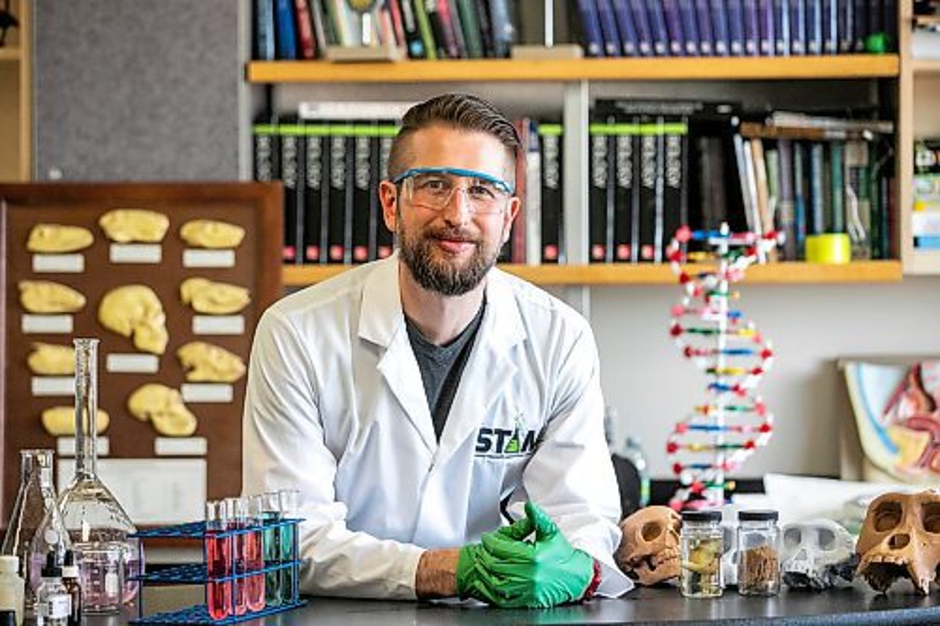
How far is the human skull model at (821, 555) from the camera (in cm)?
262.3
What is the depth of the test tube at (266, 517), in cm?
242.6
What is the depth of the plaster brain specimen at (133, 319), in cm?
421.1
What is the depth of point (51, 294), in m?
4.23
